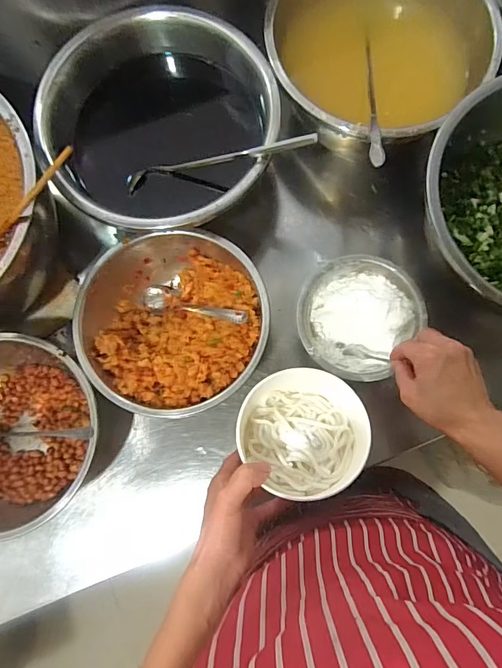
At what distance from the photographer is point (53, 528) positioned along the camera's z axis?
0.504 m

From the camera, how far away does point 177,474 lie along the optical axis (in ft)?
1.729

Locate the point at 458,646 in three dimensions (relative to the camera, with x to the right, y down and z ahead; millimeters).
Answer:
(91, 138, 171)

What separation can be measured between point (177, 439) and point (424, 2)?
616 millimetres

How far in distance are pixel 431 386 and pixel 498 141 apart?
15.00 inches

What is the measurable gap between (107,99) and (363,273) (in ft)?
1.756

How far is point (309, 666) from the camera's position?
18.6 cm

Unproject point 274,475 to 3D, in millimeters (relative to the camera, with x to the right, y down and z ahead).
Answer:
(25, 143, 407)

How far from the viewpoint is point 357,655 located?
0.183 m

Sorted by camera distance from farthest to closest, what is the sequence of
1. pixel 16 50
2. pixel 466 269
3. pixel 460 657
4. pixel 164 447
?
pixel 16 50 > pixel 164 447 > pixel 466 269 > pixel 460 657

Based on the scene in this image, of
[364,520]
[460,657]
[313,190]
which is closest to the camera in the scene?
[460,657]

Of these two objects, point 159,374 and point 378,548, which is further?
point 159,374

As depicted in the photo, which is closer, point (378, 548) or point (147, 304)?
point (378, 548)

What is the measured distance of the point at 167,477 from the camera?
52.8cm

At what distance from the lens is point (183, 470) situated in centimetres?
52.6

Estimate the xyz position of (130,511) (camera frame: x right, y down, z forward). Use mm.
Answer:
(-153, 229, 528)

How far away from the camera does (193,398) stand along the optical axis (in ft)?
1.542

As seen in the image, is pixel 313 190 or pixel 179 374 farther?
pixel 313 190

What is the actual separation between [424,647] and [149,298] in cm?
46.6

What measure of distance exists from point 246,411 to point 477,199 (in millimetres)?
383

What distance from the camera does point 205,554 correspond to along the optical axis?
0.343 meters

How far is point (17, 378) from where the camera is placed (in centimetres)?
54.1

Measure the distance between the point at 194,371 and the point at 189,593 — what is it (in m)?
0.218
